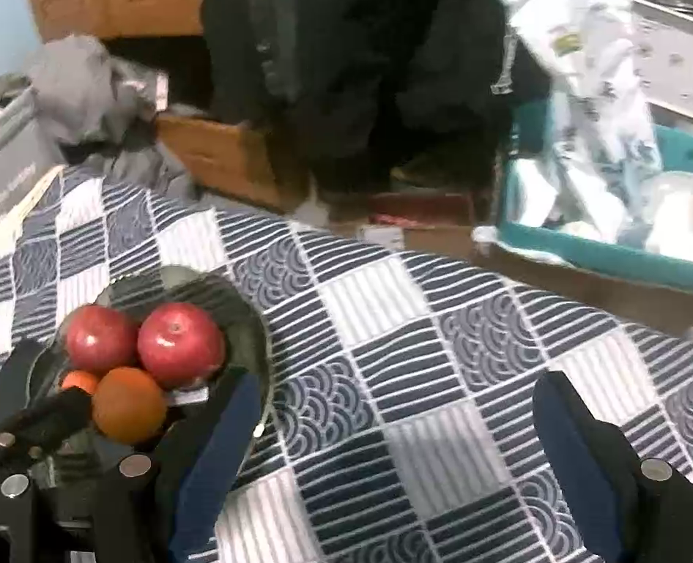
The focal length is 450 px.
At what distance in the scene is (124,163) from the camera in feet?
2.831

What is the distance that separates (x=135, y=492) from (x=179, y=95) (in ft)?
3.482

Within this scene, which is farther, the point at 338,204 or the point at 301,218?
the point at 301,218

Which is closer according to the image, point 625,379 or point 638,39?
point 625,379

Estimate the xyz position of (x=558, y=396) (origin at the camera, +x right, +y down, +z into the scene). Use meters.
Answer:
(0.048, 0.027, 0.093)

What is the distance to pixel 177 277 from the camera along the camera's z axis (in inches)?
16.37

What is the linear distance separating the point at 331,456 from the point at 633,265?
1.242 ft

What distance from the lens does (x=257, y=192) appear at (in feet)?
3.119

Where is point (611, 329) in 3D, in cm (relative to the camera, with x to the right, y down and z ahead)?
(21.9, 4.2, 32.9)

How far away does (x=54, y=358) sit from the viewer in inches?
14.04

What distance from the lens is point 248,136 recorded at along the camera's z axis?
83.2 cm

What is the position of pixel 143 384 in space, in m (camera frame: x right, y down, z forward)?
(-0.159, 0.081, 0.322)

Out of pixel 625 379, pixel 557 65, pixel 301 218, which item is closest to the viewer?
pixel 625 379

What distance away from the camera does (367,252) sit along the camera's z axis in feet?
1.339

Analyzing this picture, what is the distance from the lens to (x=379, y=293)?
1.244ft

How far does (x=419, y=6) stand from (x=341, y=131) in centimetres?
19.5

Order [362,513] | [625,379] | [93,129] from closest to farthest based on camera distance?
[362,513], [625,379], [93,129]

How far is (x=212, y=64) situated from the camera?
0.624 m

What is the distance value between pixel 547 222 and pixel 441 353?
0.877ft

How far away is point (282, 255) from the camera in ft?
1.400

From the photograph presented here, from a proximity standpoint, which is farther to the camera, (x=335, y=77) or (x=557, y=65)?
(x=335, y=77)

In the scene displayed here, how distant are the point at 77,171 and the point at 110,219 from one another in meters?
0.136

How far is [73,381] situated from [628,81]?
712mm
